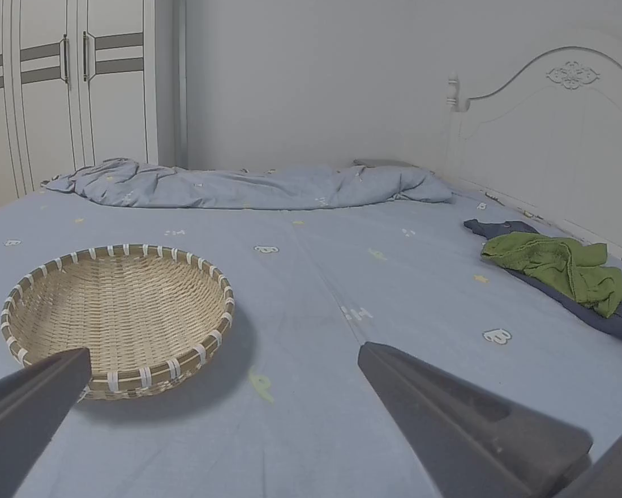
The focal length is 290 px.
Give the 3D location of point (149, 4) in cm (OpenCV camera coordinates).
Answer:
(-64.4, -108.5, 88.0)

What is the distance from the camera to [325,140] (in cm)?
190.1

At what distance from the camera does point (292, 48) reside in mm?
1588

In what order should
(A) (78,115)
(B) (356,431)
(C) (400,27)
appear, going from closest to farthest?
(B) (356,431)
(A) (78,115)
(C) (400,27)

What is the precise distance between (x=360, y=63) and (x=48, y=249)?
1.992 metres

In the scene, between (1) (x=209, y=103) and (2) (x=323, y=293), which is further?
(1) (x=209, y=103)

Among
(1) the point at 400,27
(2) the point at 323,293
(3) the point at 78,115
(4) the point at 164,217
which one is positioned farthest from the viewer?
(1) the point at 400,27

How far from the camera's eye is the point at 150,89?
1.059 meters

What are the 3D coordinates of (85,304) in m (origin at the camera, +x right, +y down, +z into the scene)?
(-0.323, 0.094, 0.347)

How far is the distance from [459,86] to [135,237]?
167.6 centimetres

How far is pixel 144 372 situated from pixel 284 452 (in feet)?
0.491

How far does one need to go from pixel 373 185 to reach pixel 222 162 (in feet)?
3.628

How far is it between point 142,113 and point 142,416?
1.312 meters

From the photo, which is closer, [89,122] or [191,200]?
[191,200]

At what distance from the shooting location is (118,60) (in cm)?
94.8

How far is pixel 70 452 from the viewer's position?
0.181 m

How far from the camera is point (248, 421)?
0.274 metres

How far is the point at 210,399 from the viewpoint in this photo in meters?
0.287

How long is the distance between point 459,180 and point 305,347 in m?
1.465

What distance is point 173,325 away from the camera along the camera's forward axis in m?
0.373

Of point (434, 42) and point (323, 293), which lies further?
point (434, 42)

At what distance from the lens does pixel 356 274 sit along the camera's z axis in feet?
1.894

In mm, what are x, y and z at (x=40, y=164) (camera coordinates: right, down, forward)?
(-1352, -412, 1025)
